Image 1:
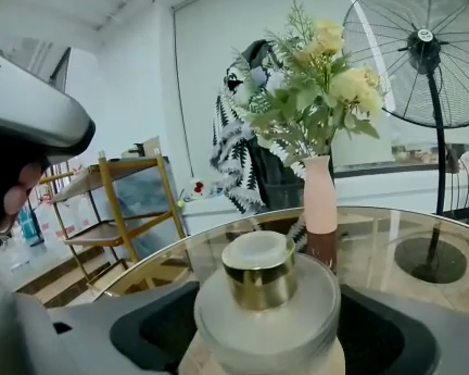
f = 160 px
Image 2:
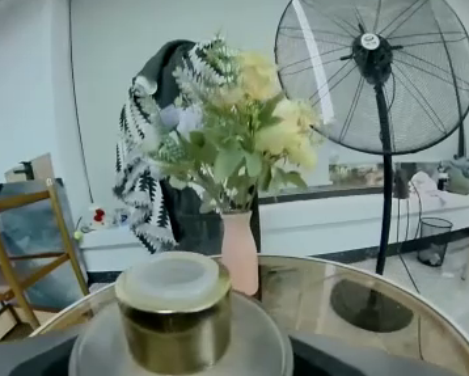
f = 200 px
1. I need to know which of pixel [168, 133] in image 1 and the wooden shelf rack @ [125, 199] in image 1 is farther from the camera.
Pixel [168, 133] in image 1
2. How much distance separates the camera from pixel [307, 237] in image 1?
25.6 cm
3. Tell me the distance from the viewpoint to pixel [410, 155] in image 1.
86.5 cm
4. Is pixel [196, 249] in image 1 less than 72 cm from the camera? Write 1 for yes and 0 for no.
1
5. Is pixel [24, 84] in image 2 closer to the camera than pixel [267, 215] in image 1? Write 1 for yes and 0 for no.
0
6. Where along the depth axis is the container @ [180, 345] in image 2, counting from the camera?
4.9 cm
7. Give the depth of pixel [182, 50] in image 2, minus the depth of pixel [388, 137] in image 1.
-20.7 cm
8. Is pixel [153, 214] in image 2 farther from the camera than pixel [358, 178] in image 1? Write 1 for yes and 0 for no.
0
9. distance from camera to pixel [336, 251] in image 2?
116.4 cm
